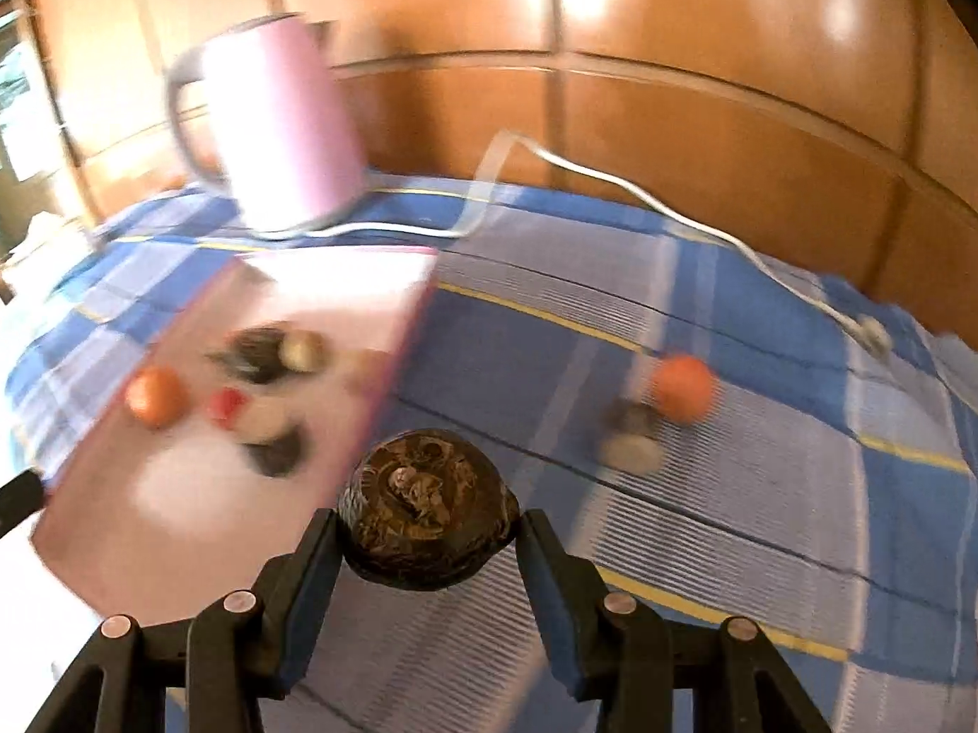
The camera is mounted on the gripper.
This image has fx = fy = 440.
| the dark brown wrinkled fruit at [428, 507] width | 4.4 cm |
